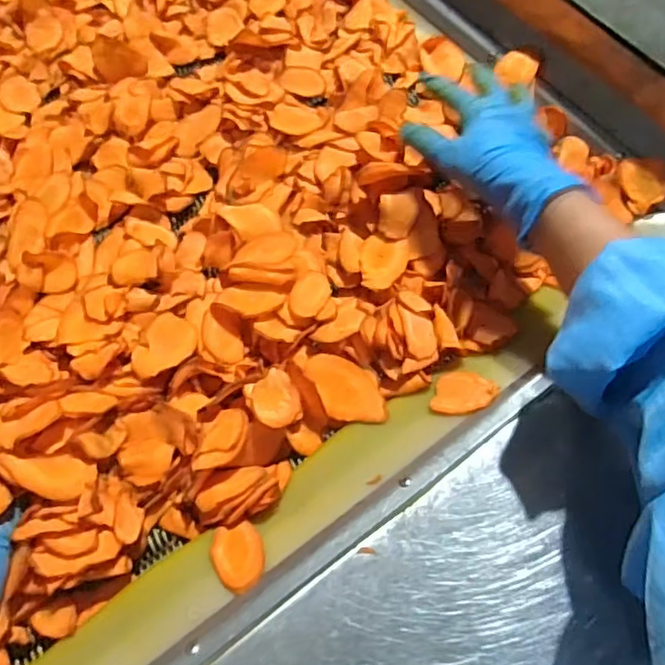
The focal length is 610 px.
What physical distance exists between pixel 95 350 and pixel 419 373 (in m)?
0.244

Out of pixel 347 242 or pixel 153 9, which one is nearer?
pixel 347 242

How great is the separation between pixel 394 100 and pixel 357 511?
387 millimetres

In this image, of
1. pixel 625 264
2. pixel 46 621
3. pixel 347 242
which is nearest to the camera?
pixel 625 264

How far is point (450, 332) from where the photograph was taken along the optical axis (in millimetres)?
467

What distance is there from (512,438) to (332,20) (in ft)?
1.581

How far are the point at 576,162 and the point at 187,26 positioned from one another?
41.9 cm

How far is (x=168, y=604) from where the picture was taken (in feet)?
1.276

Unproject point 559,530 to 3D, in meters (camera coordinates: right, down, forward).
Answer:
(0.145, 0.126, 0.379)

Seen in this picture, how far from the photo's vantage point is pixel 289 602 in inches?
14.41

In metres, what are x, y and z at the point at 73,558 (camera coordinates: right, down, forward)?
(-0.165, 0.145, 0.396)

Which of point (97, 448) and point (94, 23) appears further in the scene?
point (94, 23)

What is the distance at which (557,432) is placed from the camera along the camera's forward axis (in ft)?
1.334

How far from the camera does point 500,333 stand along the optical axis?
0.466 m

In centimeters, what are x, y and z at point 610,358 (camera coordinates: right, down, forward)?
(14.2, 1.3, 30.3)

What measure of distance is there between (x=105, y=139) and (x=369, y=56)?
0.873 feet

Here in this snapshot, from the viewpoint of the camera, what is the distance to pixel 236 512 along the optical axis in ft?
1.352

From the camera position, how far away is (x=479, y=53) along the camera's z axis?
60.9cm

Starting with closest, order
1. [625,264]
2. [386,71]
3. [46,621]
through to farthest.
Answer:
1. [625,264]
2. [46,621]
3. [386,71]

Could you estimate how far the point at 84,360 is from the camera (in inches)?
18.17

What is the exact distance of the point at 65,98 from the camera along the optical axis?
1.964 ft

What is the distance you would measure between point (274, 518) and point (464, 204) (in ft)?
0.984

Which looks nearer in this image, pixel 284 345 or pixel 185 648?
pixel 185 648
